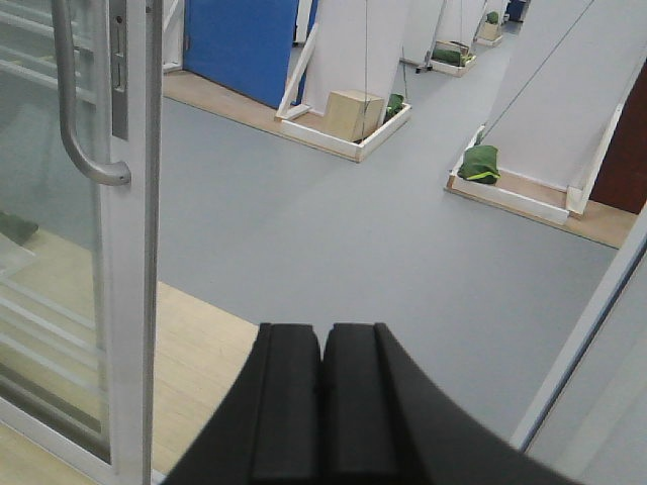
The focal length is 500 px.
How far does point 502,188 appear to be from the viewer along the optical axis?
9.596ft

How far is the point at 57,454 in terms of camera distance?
1.080 meters

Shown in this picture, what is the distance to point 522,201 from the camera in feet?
8.895

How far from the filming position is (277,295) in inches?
67.98

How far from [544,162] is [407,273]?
159.4 cm

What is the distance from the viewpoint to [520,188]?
2.993 metres

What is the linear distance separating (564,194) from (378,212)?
4.459ft

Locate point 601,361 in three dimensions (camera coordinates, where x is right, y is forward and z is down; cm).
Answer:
(27.3, 50.7, 13.4)

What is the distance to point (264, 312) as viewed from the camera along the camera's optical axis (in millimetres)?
1638

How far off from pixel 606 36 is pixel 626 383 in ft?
9.068

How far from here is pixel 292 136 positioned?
3045 millimetres

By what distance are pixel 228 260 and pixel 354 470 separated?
5.973 feet

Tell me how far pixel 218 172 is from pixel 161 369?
1296 mm

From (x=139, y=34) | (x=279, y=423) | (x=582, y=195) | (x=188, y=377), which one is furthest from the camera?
(x=582, y=195)

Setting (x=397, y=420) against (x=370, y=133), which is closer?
(x=397, y=420)

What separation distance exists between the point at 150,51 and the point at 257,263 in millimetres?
1340

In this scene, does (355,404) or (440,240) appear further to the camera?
(440,240)

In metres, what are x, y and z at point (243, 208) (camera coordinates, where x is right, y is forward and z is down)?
(-0.364, 2.206, -0.082)

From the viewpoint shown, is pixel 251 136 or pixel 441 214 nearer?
pixel 441 214

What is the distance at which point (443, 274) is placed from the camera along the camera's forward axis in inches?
80.84

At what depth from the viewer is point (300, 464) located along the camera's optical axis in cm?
7.3

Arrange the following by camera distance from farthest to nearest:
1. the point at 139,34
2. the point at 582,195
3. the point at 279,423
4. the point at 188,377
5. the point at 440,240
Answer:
1. the point at 582,195
2. the point at 440,240
3. the point at 188,377
4. the point at 139,34
5. the point at 279,423

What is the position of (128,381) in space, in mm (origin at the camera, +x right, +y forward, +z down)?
(-346, 887, 271)
